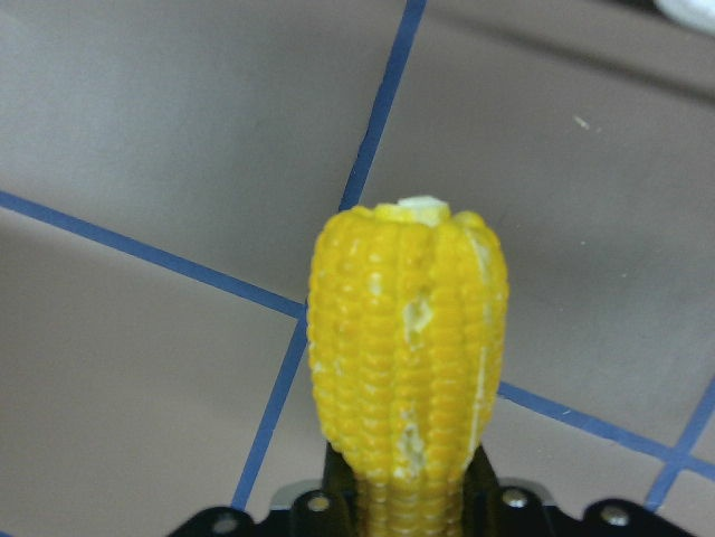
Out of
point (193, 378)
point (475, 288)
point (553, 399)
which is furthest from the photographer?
point (193, 378)

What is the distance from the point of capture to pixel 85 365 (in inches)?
13.79

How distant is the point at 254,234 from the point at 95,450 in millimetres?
192

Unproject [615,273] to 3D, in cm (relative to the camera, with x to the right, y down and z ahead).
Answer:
(15.0, 0.2, 30.6)

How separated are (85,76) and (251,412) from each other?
0.236 metres

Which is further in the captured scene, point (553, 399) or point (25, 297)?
point (25, 297)

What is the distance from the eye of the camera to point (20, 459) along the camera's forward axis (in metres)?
0.366

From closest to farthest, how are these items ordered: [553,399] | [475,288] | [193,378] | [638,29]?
1. [475,288]
2. [638,29]
3. [553,399]
4. [193,378]

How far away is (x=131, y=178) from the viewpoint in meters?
0.326

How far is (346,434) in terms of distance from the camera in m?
0.136

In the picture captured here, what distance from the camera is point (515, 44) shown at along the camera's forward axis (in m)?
0.290

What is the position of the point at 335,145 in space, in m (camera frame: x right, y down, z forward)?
(-0.015, -0.075, 0.310)

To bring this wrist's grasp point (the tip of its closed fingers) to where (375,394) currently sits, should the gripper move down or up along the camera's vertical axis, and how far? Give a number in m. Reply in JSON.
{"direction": "up", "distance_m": 0.027}

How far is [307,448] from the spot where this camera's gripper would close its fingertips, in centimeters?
20.0

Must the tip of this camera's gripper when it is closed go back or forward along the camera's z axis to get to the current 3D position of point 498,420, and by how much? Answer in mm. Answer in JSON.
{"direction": "forward", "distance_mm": 168}

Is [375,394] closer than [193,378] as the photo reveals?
Yes

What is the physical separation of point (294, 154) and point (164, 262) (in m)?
0.109

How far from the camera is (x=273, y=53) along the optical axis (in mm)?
305

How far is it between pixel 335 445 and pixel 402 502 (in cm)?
2.3

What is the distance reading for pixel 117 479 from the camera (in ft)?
1.187

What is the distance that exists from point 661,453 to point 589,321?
3.83 inches

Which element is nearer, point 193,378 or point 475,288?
point 475,288

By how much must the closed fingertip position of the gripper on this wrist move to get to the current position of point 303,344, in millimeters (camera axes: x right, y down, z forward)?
(-49, -10, 172)

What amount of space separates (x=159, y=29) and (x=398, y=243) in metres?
0.264

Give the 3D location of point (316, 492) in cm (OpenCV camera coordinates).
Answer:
(-1.0, 5.0, 11.8)

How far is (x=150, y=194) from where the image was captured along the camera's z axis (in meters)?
0.327

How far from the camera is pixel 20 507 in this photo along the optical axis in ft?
1.224
